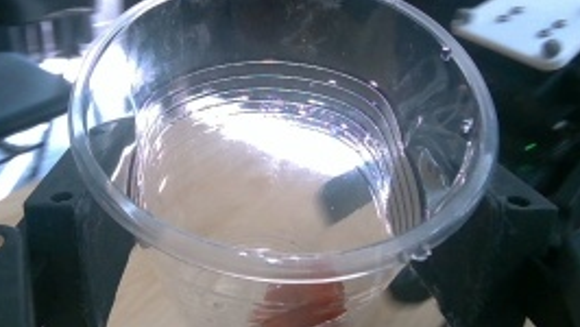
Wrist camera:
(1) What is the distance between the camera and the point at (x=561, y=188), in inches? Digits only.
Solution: 9.0
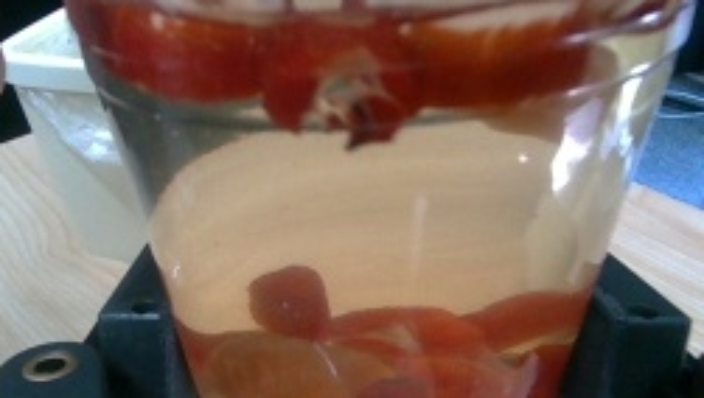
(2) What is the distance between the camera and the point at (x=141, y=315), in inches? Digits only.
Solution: 2.8
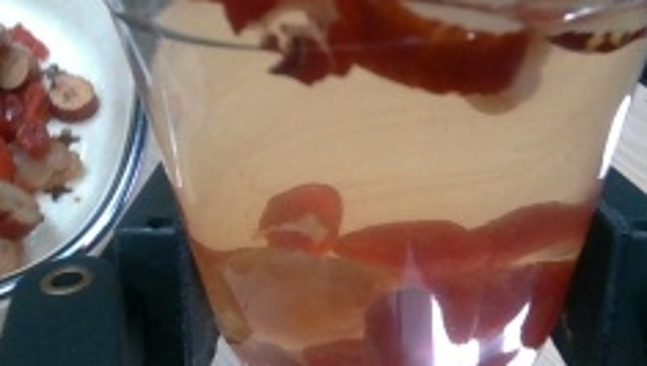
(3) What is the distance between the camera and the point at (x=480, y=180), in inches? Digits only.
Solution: 2.5
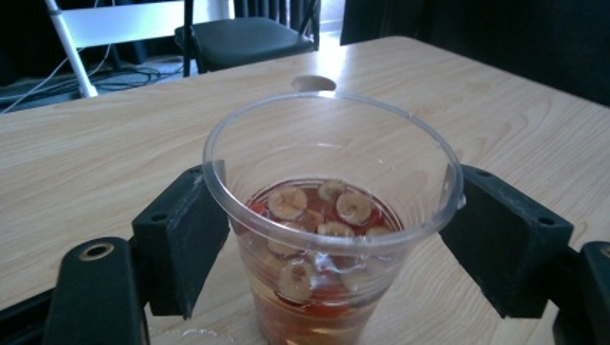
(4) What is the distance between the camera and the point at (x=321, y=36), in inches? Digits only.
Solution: 94.8
